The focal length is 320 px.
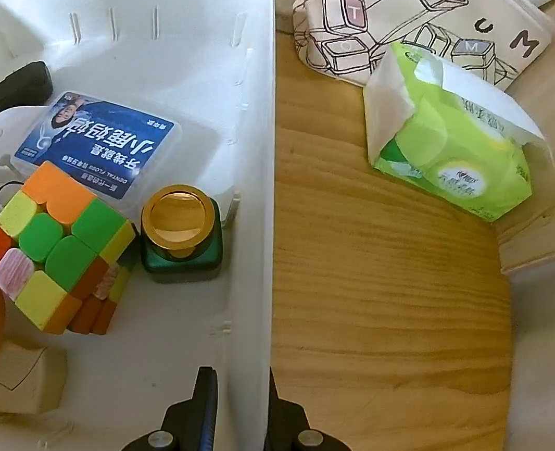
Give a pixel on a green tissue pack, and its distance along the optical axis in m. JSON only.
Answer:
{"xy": [453, 160], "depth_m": 0.206}

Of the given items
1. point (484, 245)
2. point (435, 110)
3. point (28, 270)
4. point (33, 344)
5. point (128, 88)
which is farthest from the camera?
point (484, 245)

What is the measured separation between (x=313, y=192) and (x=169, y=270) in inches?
4.41

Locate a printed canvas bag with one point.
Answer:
(413, 3)

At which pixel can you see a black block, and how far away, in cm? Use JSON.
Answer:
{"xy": [17, 87], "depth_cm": 16.6}

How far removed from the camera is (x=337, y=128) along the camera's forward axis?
248 mm

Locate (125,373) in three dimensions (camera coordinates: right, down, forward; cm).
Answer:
(-8.0, 7.6, 14.2)

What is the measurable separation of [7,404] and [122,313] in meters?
0.08

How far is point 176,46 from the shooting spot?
24.0cm

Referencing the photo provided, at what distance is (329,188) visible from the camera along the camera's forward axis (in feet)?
0.73

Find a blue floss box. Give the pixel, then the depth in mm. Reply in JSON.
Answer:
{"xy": [98, 145], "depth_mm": 150}

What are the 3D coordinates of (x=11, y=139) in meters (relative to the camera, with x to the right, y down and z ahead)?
(-0.169, -0.069, 0.155)

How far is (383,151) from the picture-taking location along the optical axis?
0.718 feet

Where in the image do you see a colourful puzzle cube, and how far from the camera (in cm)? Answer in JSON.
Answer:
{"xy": [52, 243], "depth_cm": 10.7}

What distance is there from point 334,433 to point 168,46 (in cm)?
31.7

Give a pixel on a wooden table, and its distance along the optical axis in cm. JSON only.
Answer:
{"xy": [375, 301], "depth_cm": 19.9}

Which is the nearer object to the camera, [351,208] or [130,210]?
[130,210]

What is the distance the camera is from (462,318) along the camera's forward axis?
214mm

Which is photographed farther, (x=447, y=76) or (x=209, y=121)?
(x=209, y=121)

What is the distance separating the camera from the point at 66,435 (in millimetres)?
114

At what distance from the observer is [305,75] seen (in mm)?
266

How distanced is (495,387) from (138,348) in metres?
0.28

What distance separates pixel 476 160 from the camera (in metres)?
0.20
